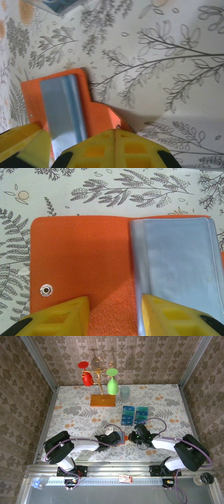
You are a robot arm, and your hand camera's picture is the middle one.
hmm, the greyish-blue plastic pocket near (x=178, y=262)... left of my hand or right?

right

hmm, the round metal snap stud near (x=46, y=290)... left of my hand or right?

left

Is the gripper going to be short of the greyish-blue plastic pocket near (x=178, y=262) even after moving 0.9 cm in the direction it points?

Yes

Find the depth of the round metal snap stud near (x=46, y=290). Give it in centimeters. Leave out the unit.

9.3

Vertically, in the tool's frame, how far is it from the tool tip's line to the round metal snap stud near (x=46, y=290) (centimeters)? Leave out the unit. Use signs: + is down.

-0.8

